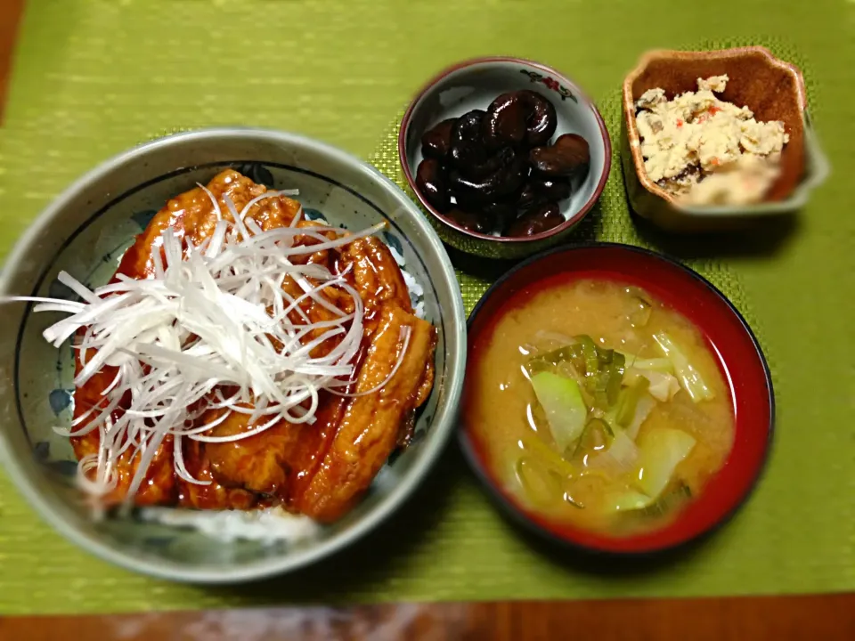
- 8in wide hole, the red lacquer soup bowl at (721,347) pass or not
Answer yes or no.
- Yes
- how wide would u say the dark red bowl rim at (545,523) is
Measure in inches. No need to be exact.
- About 4in
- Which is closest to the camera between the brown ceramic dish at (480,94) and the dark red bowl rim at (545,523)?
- The dark red bowl rim
